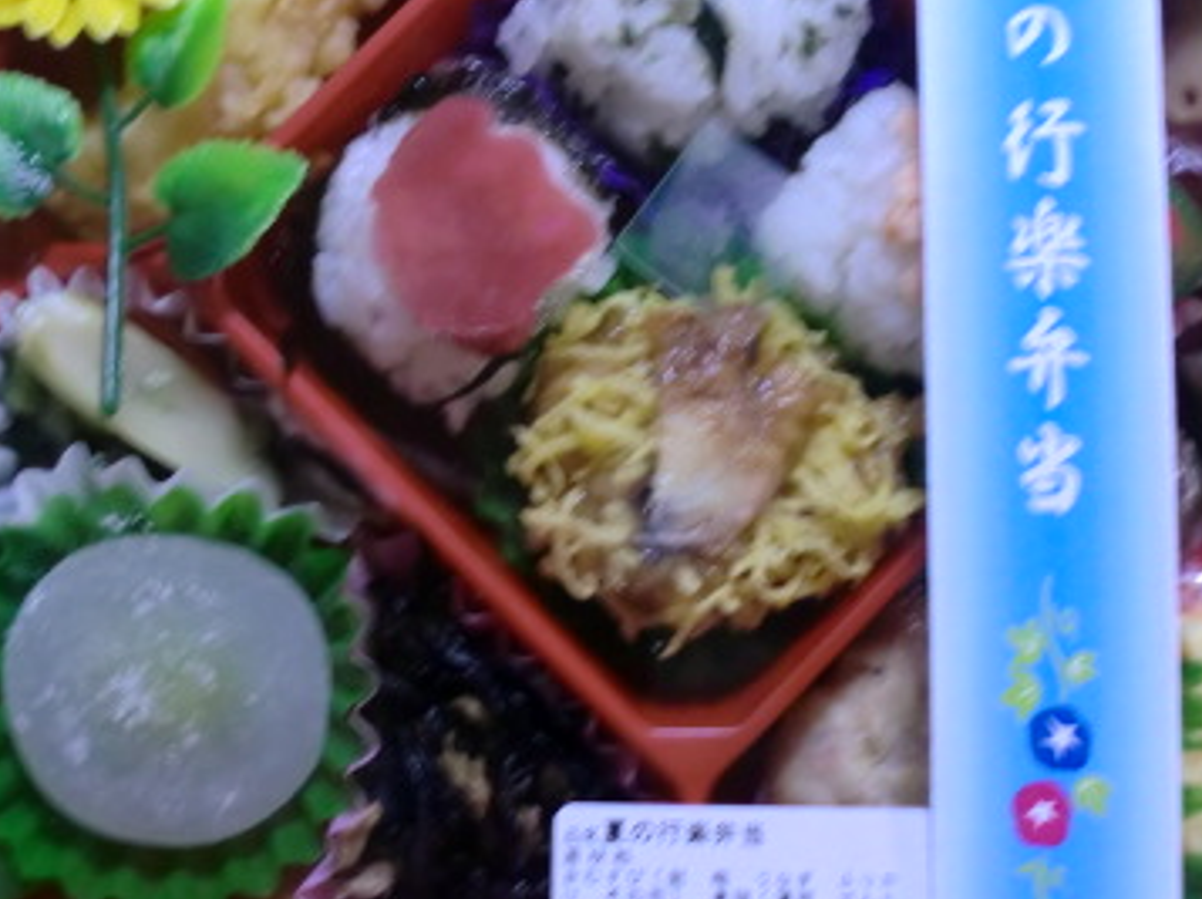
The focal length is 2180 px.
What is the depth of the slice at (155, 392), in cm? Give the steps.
Edge pixels: (13, 321), (278, 483)
Physical size: about 4.6 cm
Size in the image = sqrt((278 - 13)^2 + (483 - 321)^2) = 311 px
Distance = focal length * physical size / size in the image = 2180 * 4.6 / 311 = 32.2 cm
